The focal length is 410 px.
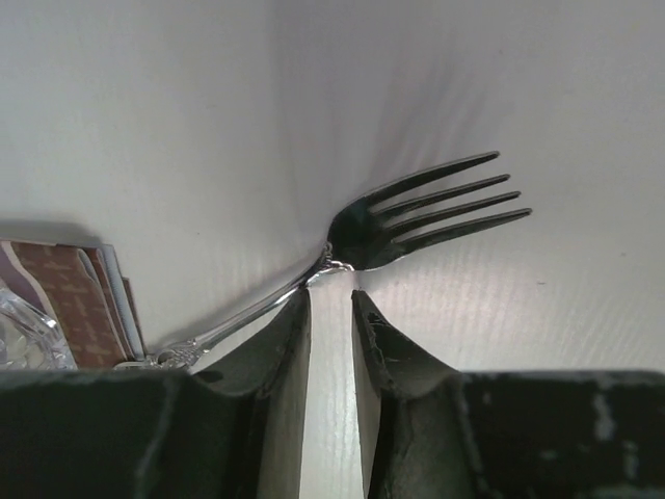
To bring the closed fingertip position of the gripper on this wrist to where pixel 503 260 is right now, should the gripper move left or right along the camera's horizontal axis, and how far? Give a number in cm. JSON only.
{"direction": "right", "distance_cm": 6.0}

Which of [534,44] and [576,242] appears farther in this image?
[576,242]

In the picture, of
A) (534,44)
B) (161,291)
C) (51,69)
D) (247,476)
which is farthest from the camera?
(161,291)

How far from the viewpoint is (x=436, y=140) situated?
0.403 feet

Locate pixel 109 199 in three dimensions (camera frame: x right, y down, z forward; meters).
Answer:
(-0.084, -0.019, 0.149)

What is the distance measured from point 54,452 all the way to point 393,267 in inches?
4.87

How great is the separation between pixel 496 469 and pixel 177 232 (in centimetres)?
14.4

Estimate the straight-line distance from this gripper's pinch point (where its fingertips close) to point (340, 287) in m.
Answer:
0.007

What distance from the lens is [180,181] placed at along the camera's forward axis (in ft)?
0.464

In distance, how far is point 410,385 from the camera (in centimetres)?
6.8

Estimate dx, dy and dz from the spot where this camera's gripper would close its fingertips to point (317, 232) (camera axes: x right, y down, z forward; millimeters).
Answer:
(-4, -25, -5)

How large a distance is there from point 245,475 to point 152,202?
115mm

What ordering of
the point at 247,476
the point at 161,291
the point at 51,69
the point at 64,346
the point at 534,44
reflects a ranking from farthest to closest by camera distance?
the point at 64,346 → the point at 161,291 → the point at 51,69 → the point at 534,44 → the point at 247,476

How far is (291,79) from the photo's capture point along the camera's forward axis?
0.394 ft

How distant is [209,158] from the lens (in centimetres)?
13.6

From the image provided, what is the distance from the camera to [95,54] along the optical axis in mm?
124

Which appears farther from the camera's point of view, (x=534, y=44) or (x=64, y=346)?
(x=64, y=346)

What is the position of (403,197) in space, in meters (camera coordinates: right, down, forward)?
(0.022, -0.017, 0.133)

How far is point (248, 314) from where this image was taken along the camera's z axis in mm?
167

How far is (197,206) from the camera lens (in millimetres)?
145

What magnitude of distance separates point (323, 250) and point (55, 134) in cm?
10.2

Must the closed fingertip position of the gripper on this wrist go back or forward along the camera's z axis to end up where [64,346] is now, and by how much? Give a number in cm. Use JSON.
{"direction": "forward", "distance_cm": 3.9}

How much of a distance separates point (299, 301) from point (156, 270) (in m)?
0.069

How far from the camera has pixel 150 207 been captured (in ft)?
0.487

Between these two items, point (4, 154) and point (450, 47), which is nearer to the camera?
point (450, 47)

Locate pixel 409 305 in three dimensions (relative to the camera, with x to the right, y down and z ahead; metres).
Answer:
(0.028, 0.021, 0.153)

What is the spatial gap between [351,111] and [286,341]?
2.78 inches
